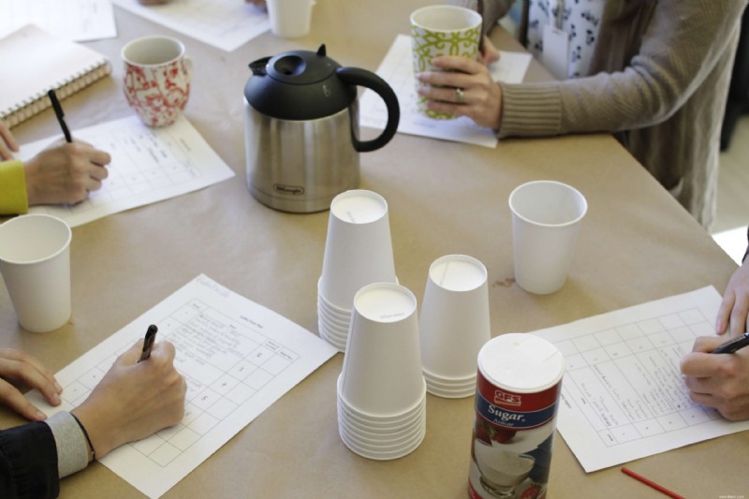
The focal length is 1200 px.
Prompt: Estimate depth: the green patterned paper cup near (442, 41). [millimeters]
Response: about 1396 millimeters

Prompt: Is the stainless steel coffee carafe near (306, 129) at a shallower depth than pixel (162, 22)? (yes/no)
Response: yes

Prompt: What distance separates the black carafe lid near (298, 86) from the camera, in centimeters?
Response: about 124.2 centimeters

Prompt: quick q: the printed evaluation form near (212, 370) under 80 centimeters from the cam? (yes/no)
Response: no

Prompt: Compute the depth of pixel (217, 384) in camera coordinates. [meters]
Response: about 1.101 meters

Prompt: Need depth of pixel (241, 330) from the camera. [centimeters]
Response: about 115.5 centimeters

